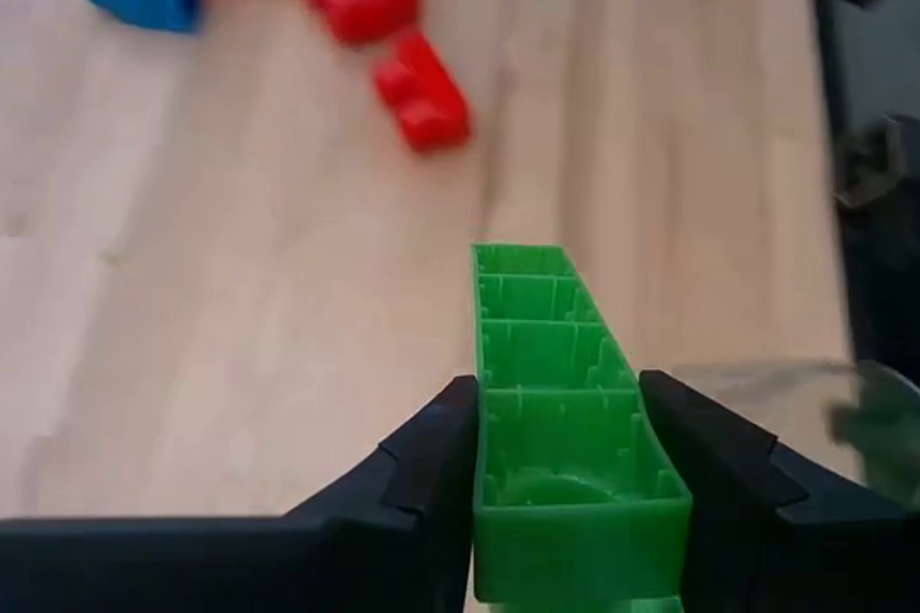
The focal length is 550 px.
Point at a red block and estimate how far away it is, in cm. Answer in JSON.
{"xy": [416, 87], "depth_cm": 31.7}
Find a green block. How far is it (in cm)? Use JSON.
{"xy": [598, 458], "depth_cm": 9.2}
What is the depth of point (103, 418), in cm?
26.4
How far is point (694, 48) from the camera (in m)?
0.390
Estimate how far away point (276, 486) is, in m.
0.265
